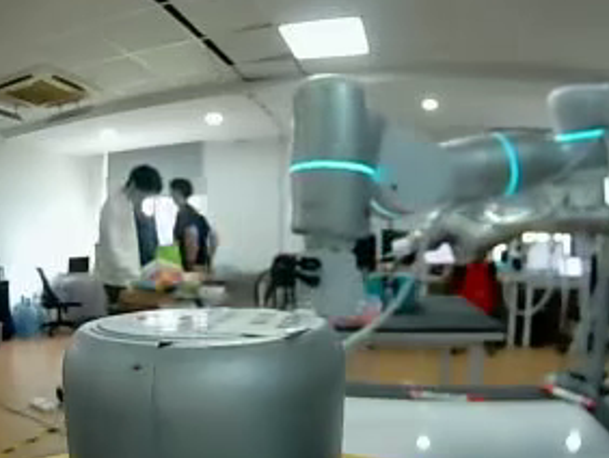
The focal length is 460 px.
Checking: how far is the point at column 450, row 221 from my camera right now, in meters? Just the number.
1.70

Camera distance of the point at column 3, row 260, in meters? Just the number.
4.41

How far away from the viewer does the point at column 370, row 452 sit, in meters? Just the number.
0.54

